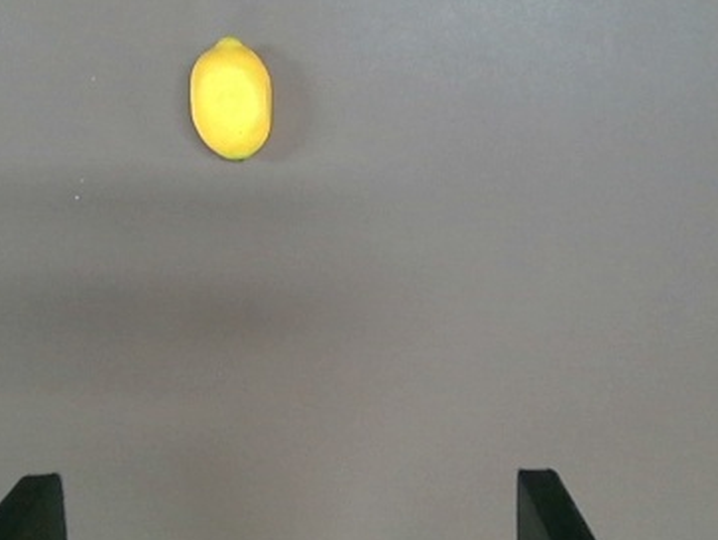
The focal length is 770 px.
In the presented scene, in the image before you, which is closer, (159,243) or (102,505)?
(159,243)

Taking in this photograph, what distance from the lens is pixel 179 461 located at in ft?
2.231

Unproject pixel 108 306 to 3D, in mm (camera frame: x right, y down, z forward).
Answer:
(-211, 30, 645)

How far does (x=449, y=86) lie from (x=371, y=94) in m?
0.062

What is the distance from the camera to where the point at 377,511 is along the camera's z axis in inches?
27.21

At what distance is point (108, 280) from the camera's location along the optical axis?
0.640 meters

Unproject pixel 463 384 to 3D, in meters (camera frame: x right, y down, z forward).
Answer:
(0.088, 0.095, 0.662)

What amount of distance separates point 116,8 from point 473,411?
44.3cm

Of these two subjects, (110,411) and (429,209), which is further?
(110,411)

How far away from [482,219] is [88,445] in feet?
1.285

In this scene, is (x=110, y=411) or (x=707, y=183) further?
(x=110, y=411)

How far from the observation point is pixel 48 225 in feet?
2.060

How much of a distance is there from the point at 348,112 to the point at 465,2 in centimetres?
12.4

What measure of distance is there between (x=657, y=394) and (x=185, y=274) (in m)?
0.410

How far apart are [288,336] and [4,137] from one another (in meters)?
0.284

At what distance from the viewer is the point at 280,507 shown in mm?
691

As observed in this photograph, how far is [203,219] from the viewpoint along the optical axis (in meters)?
0.627

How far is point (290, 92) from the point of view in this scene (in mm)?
601

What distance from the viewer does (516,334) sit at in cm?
65.1

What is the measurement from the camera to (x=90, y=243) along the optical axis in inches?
24.88

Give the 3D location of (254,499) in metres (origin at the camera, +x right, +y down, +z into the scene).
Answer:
(-0.092, 0.200, 0.689)
